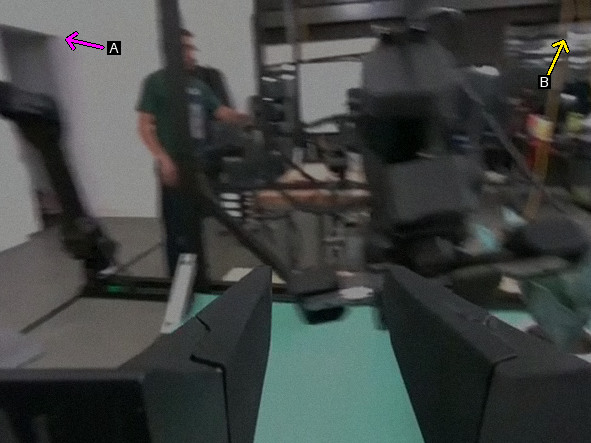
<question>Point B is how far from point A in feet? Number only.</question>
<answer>15</answer>
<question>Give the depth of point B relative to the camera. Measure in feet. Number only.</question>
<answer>12</answer>
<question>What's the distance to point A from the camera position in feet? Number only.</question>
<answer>12</answer>
